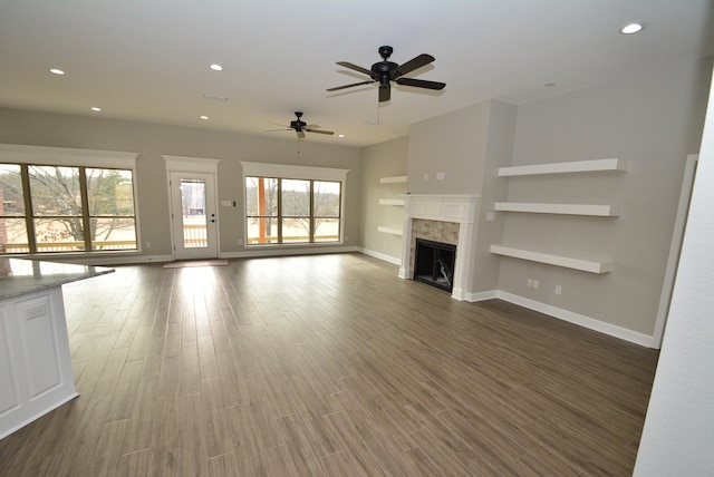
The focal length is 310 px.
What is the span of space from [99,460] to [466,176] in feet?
16.0

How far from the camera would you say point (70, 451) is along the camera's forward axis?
181 centimetres

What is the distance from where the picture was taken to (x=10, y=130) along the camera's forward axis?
5.61m

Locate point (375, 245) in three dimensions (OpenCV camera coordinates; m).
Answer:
(0.50, 0.20, 8.32)

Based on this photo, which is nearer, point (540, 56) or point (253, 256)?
point (540, 56)

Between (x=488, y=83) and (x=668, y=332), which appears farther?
(x=488, y=83)

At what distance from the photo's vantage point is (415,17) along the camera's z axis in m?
2.47

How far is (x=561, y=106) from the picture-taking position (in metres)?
4.04

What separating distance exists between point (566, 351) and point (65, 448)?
165 inches

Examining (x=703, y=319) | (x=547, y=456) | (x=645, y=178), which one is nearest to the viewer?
(x=703, y=319)

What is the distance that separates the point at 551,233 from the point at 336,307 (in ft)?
10.3

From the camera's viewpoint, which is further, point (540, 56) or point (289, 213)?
point (289, 213)

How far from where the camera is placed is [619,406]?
2.39 meters

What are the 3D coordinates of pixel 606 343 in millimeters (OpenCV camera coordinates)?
(2798, 1183, 3443)

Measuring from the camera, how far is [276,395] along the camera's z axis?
2.39 m

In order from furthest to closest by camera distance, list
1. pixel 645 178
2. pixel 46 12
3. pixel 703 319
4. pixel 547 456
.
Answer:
1. pixel 645 178
2. pixel 46 12
3. pixel 547 456
4. pixel 703 319

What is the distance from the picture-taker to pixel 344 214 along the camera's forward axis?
8.74m

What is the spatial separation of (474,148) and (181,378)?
456 cm

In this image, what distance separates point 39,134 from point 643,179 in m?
9.52

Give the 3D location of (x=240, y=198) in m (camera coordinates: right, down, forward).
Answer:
(-2.85, -0.97, 7.51)

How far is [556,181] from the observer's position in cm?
411

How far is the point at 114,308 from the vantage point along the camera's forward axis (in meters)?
4.04

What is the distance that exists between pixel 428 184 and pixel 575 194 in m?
2.19
